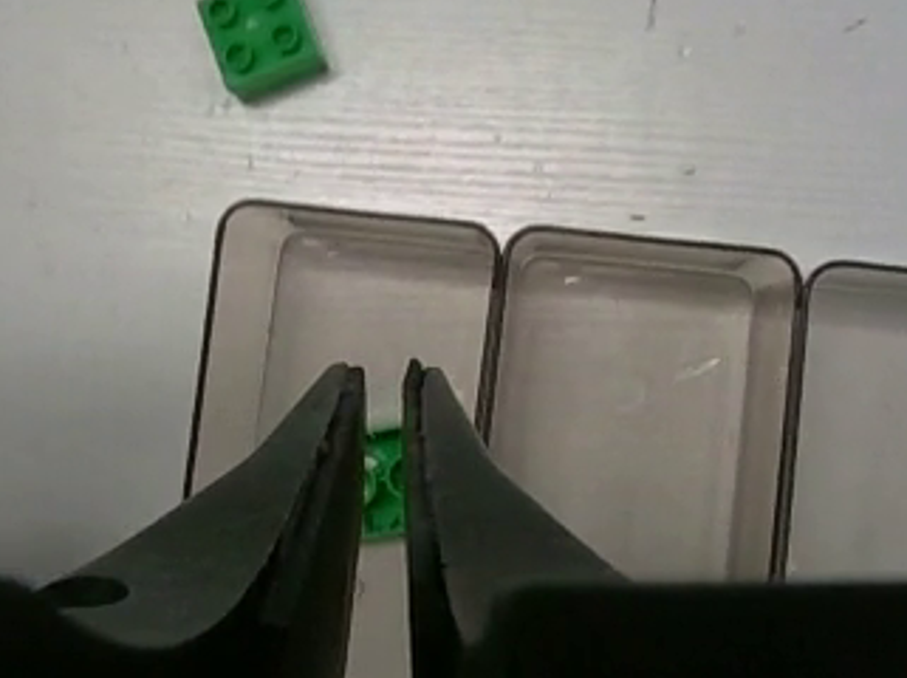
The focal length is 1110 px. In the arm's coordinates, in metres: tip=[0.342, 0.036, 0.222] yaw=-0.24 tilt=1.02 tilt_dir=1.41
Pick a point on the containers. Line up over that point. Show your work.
Containers: at (642, 252)
Where the gripper would land: (492, 409)
Gap right in the image ≈ 0.047 m
Gap up in the image ≈ 0.049 m
Image right, in the arm's axes = (cos(yaw), sin(yaw)) = (cos(-0.24), sin(-0.24)) = (0.971, -0.238)
Image up, in the arm's axes = (-sin(yaw), cos(yaw)) = (0.238, 0.971)
Move = gap right × image right + gap up × image up = 0.047 × (0.971, -0.238) + 0.049 × (0.238, 0.971) = (0.057, 0.036) m
Goal = tip + move = (0.342, 0.036) + (0.057, 0.036) = (0.399, 0.072) m
Distance to move = √(0.057² + 0.036²) = 0.067 m
Lined up already (within 0.02 m)? 0.067 ≥ 0.02, so no
